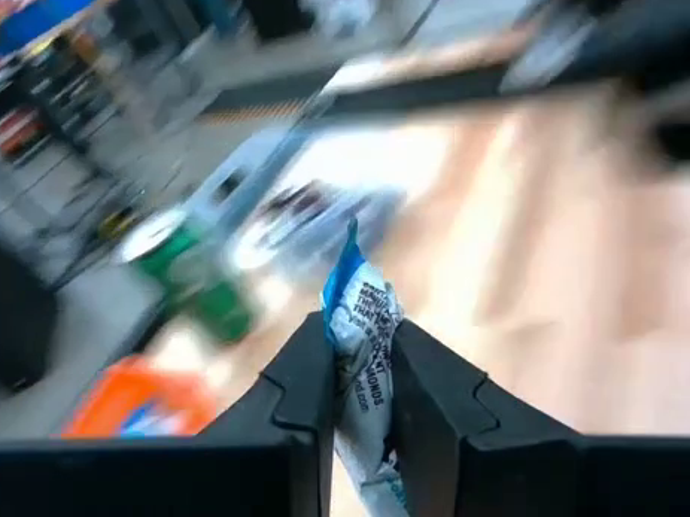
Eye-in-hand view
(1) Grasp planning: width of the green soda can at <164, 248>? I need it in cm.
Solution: 5.7 centimeters
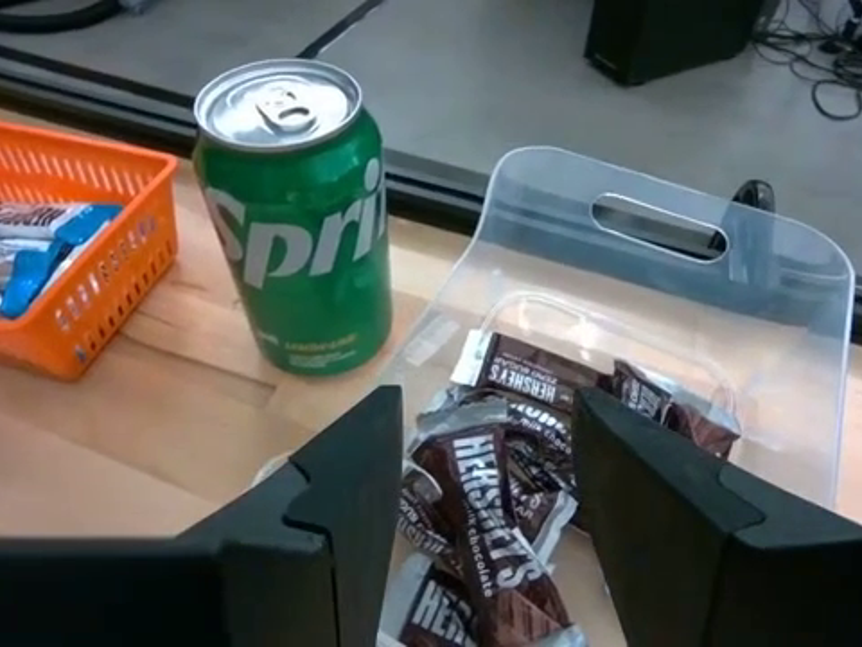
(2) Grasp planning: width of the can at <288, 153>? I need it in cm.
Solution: 5.9 centimeters
